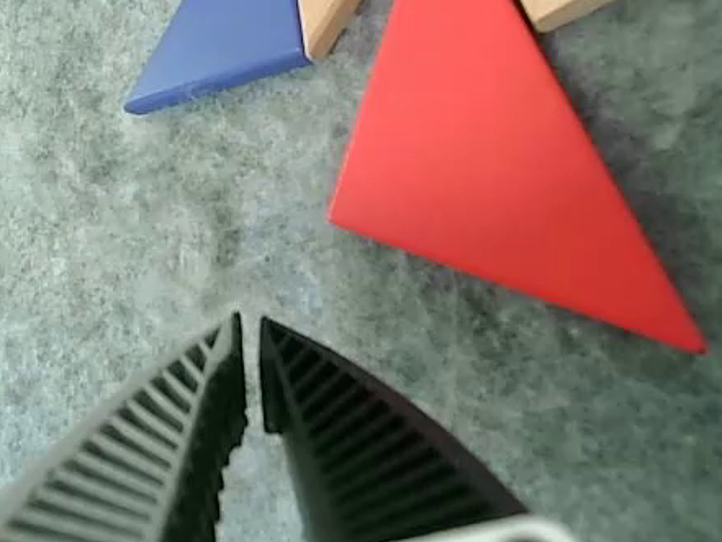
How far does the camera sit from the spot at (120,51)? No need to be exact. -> 15 cm.
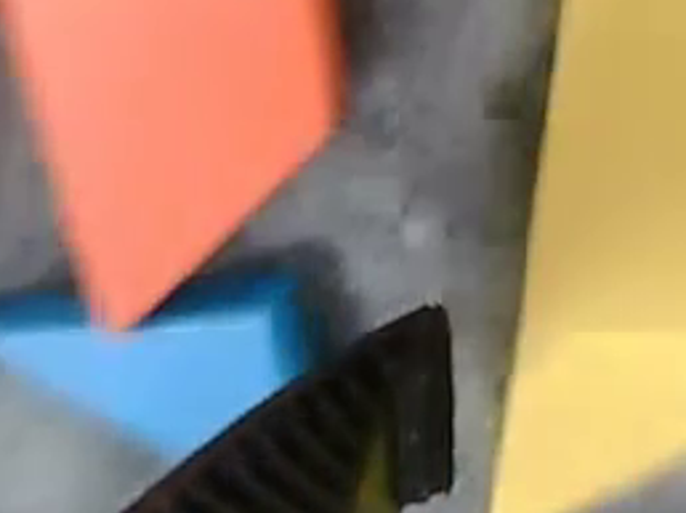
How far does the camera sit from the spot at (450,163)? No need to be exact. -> 12 cm.
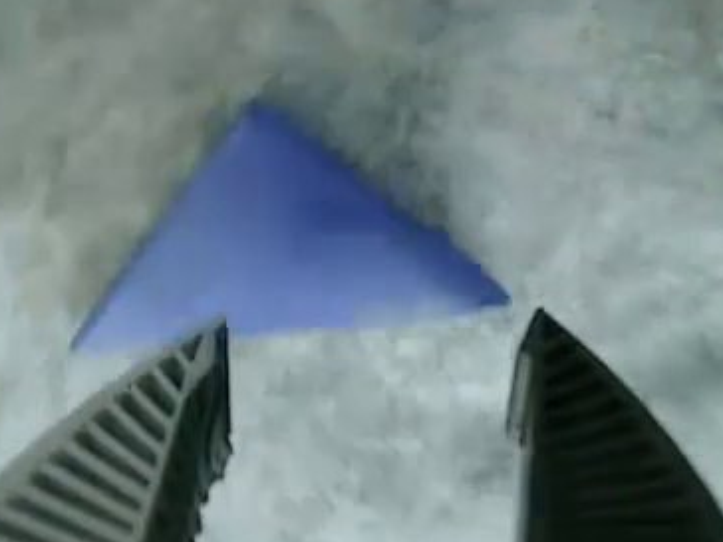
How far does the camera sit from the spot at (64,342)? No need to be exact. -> 15 cm.
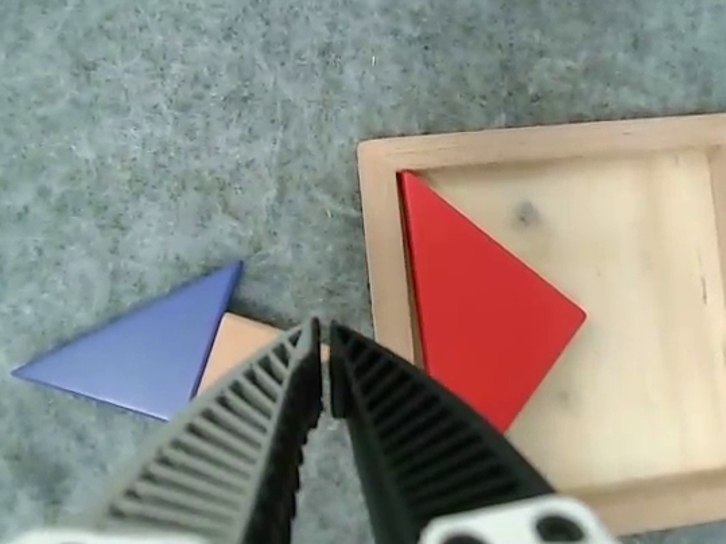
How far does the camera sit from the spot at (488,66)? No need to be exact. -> 16 cm.
